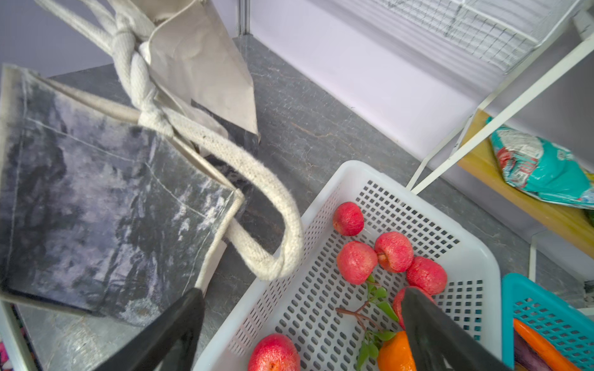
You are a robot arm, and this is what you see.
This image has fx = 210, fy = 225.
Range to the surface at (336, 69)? 24.7 inches
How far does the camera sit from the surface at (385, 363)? 10.6 inches
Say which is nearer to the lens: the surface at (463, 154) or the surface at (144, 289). the surface at (144, 289)
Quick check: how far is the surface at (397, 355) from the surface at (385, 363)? 0.7 inches
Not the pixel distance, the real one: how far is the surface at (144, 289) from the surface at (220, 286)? 5.5 inches
